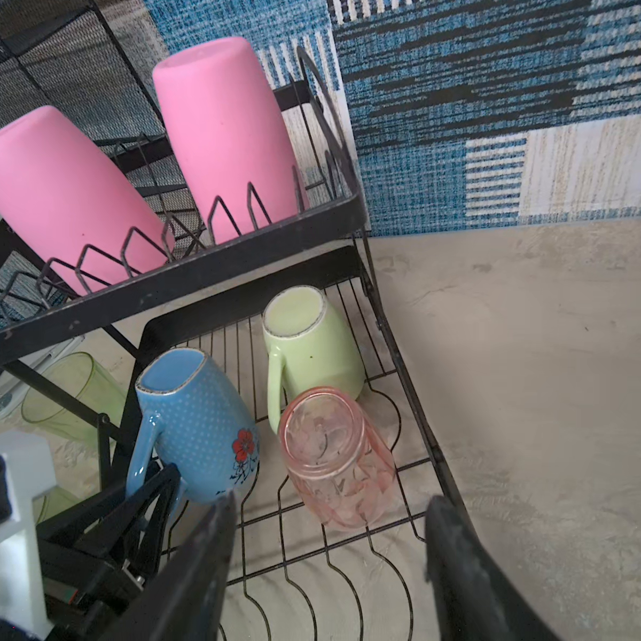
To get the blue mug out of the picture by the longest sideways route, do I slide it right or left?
Right
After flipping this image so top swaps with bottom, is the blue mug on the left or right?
Left
